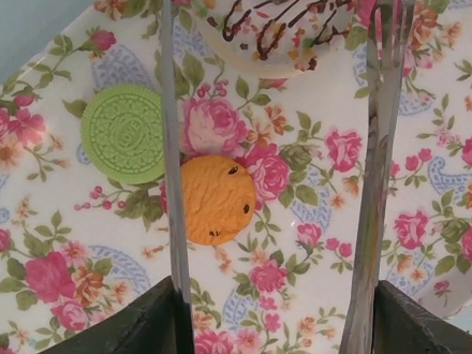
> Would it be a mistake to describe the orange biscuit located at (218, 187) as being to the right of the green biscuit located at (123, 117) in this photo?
no
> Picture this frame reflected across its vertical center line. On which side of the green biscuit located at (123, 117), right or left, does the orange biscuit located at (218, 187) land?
left
